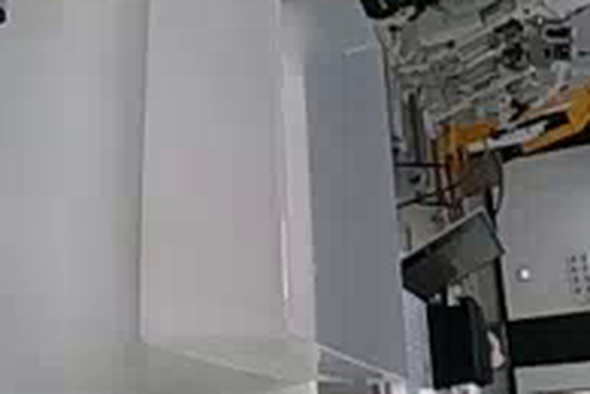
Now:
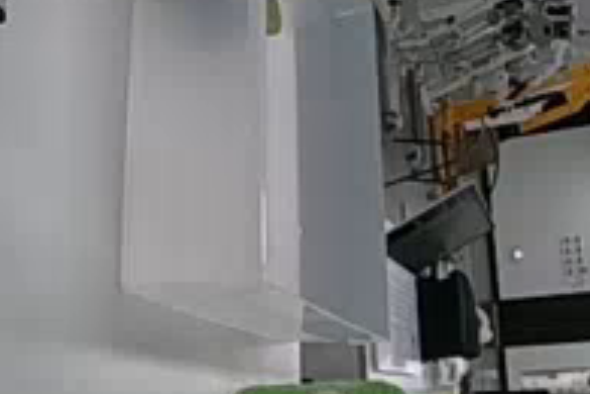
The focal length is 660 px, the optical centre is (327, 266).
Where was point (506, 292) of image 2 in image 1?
[514, 313]
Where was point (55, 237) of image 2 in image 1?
[75, 293]
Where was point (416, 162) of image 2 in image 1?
[419, 185]
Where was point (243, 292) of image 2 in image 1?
[265, 341]
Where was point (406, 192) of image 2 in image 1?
[412, 216]
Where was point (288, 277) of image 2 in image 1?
[304, 315]
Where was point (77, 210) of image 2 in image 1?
[95, 263]
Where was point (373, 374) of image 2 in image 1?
out of view
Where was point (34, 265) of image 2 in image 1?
[55, 322]
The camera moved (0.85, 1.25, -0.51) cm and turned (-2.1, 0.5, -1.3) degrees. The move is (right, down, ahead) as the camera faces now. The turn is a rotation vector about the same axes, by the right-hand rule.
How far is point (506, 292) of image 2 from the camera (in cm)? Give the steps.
Same point in image 1: (514, 313)
Lens distortion: small
Without the rotation = (514, 313) rotated by (2.1, -0.5, 1.3) degrees = (507, 293)
Shift in x = 507 - 506 = 1 px, too small to triangulate
Depth by eye: about 719.8 cm
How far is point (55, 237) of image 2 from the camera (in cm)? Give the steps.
Same point in image 1: (75, 293)
Lens distortion: small
Without the rotation = (75, 293) rotated by (2.1, -0.5, 1.3) degrees = (68, 263)
Shift in y = 263 - 237 = 26 px
Pixels from centre = 263 - 266 = -3 px
Depth = (focal length * move down - pixels from centre * move ahead) / shift = (660 * 1.25 - (-3) * (-0.51)) / 26 = (825 - 1.53) / 26 = 823.47 / 26 = 31.7 cm
